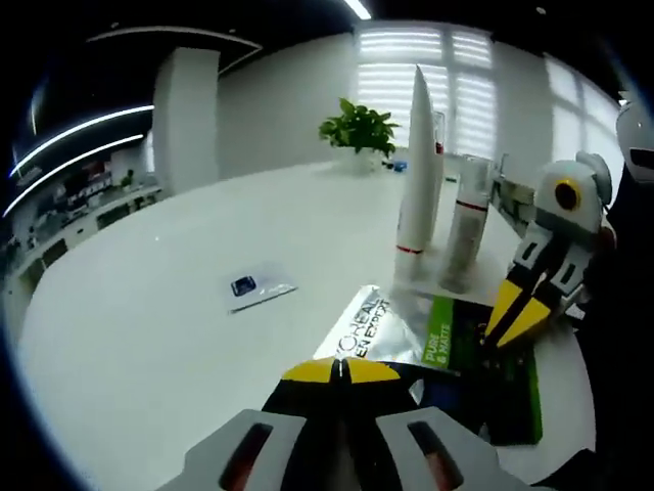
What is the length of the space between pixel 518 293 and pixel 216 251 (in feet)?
1.093

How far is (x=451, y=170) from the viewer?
76.84 inches

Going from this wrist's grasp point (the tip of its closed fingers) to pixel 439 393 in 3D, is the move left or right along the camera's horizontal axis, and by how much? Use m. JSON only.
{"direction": "right", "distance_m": 0.061}

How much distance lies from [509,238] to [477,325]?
28.4cm

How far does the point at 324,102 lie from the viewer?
211.9 cm

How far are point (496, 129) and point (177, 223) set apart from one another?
8.714 feet

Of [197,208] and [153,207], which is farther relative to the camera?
[153,207]

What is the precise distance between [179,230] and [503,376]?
0.497m

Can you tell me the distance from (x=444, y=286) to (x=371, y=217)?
0.686 ft

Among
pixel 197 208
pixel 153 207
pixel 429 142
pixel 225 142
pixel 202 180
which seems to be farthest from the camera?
pixel 225 142

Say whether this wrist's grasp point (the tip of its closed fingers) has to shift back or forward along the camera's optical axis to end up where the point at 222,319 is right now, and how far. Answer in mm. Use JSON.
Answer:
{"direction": "forward", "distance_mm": 28}

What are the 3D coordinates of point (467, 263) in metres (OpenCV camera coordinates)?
(0.116, 0.004, 0.168)

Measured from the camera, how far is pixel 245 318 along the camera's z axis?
0.156 meters

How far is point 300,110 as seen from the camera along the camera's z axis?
226.1 centimetres

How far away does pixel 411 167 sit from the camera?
15.2 cm

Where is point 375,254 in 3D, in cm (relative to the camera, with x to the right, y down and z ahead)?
(4.5, -0.6, 25.1)

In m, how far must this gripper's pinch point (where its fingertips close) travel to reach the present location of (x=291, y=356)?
0.029

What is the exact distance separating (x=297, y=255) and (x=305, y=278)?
5.0 cm

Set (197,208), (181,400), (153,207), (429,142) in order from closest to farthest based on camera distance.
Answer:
1. (181,400)
2. (429,142)
3. (197,208)
4. (153,207)

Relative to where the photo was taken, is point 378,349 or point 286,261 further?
point 286,261

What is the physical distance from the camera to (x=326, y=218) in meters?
0.363

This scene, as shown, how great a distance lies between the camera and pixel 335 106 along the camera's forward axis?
6.897 ft

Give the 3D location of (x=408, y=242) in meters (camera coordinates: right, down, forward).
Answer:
(0.062, -0.014, 0.181)

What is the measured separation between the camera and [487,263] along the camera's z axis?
230 mm

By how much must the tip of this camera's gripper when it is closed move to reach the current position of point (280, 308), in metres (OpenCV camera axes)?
(-0.043, -0.010, 0.044)

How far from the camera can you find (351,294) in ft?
0.609

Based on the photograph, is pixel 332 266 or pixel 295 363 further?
pixel 332 266
